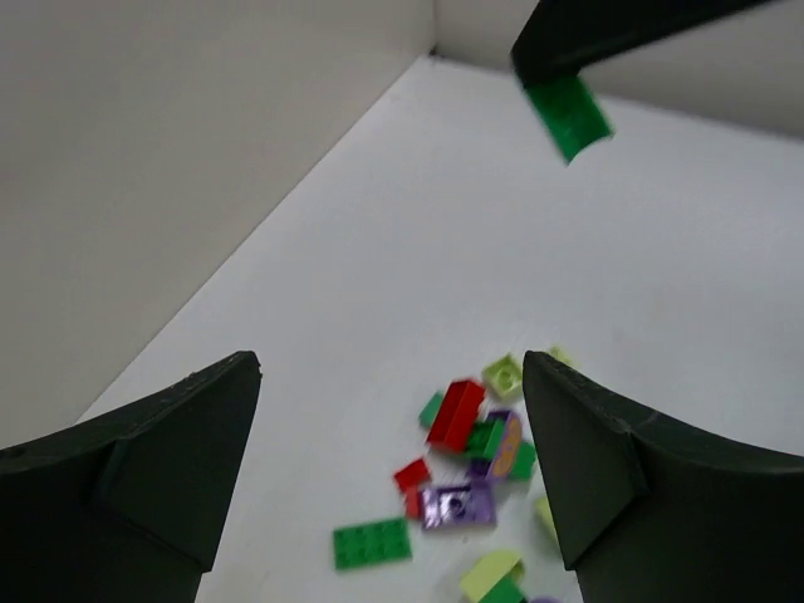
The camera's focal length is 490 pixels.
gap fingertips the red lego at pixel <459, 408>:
29 cm
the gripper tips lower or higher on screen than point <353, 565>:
higher
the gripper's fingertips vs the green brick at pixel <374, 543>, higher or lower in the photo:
higher
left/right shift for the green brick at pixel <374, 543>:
left 2 cm
